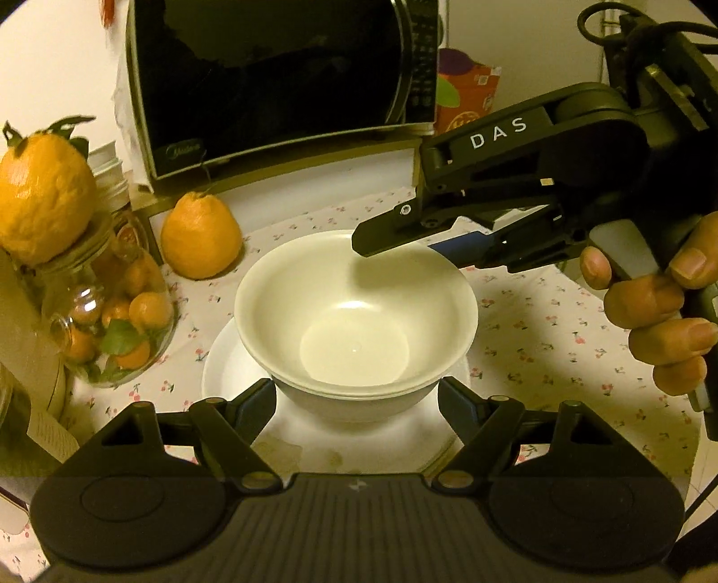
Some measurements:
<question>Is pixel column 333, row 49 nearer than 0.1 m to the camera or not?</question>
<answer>no</answer>
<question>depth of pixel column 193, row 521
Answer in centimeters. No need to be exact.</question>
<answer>Its depth is about 4 cm.</answer>
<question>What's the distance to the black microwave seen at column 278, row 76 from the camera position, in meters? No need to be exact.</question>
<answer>The depth is 0.31 m.</answer>
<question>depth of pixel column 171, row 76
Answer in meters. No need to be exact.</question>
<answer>Roughly 0.24 m.</answer>
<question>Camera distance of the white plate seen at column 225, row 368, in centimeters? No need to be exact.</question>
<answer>Roughly 22 cm.</answer>
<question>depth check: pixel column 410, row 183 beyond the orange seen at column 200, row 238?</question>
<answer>yes</answer>
